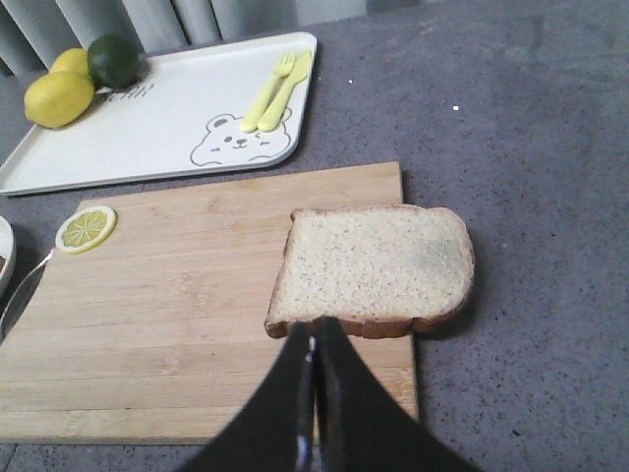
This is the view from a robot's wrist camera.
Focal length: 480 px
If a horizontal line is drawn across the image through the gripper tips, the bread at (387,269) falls above it.
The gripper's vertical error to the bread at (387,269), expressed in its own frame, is 7.6 centimetres down.
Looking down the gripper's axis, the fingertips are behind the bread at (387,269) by 20.5 centimetres.
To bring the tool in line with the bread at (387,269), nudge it right.
